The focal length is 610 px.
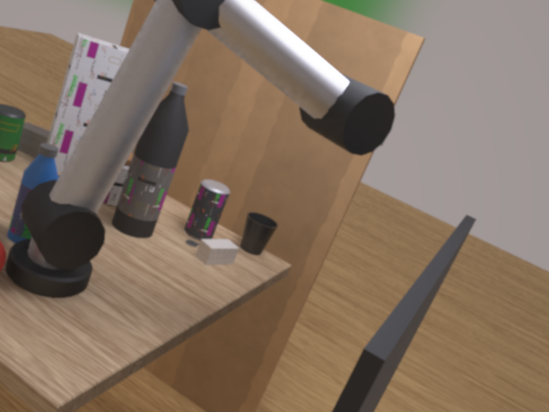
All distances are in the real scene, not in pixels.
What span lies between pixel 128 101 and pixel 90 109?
1.696ft

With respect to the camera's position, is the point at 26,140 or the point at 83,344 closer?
the point at 83,344

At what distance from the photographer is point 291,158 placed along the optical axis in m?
1.611

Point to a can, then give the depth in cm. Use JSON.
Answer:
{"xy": [3, 133], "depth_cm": 125.9}

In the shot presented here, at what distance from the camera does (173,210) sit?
4.644 feet

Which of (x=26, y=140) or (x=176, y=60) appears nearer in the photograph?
(x=176, y=60)

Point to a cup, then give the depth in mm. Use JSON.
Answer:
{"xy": [257, 232], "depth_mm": 1329}

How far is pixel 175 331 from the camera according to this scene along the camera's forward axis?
3.107 ft

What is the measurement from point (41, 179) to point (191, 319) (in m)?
0.335

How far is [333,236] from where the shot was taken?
62.83 inches

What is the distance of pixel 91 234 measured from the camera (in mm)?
894

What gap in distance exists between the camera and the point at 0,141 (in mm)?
1264

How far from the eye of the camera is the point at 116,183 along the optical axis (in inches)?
50.07

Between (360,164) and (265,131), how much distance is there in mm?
270

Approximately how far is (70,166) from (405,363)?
6.843ft

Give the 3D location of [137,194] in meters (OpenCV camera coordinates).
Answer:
(-0.265, -0.023, 1.170)

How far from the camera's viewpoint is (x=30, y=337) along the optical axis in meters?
0.793

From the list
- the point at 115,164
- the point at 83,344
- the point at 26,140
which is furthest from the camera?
the point at 26,140

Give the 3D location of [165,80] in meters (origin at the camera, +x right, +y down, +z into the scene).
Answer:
(-0.156, -0.180, 0.866)
